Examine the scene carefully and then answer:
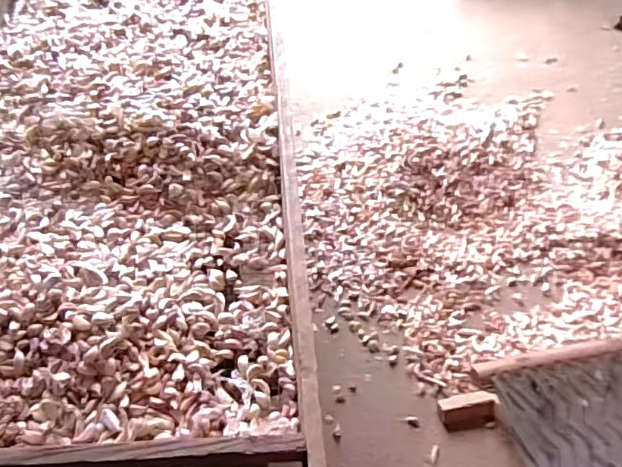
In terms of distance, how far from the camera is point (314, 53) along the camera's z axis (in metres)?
1.467

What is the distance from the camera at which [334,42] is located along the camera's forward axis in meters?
1.502

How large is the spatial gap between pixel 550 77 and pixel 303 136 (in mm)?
642

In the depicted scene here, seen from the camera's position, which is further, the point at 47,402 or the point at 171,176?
the point at 171,176

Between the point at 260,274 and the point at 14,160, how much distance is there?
15.60 inches

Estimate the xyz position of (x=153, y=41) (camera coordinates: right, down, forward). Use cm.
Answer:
(-25.3, -29.7, 88.1)

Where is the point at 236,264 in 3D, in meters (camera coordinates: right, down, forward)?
(-0.097, 0.042, 0.690)

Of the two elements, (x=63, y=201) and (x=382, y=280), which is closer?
(x=63, y=201)

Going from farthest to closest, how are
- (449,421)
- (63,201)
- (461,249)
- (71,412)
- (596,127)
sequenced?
(596,127), (461,249), (449,421), (63,201), (71,412)

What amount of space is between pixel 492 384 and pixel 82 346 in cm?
55.6

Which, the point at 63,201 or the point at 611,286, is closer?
the point at 63,201

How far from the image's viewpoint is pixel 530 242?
1.163m

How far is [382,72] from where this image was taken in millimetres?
1483

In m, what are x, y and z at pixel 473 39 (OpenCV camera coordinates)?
(0.392, -0.477, 1.553)

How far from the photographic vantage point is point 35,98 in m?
0.800

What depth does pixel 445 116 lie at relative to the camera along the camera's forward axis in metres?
1.286

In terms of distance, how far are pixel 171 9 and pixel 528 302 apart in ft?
2.726

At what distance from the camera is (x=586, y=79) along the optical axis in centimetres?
151.6

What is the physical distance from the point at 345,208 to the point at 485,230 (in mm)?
279

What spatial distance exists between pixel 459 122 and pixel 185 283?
801 millimetres

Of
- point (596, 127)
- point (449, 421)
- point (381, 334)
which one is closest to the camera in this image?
point (449, 421)

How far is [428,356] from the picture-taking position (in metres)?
0.993

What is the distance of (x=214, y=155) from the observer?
0.762 meters
